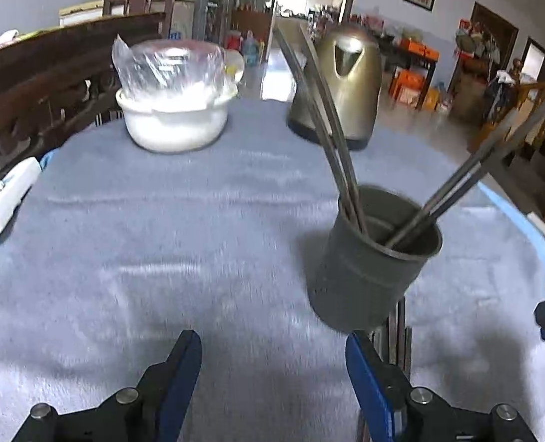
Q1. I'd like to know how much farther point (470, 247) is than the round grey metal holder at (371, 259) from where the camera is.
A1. 19.4 cm.

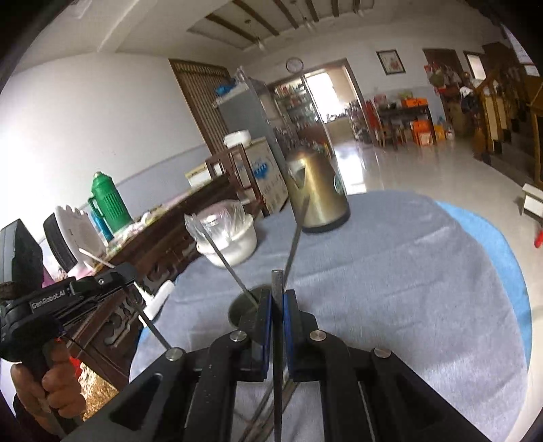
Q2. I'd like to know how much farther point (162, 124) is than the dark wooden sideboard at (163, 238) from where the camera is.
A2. 119.0 cm.

